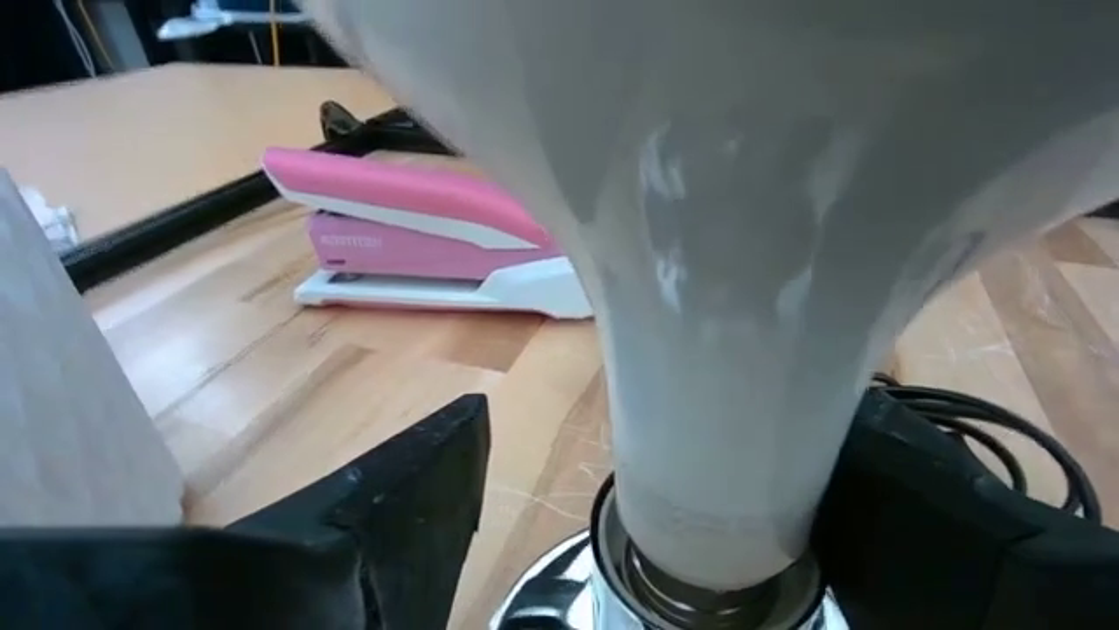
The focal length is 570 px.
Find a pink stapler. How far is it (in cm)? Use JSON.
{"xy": [429, 242], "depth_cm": 27.6}
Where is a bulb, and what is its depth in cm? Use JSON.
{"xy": [775, 158], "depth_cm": 4.4}
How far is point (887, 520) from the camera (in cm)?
7.1
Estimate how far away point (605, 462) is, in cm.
21.2
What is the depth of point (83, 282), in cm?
33.1
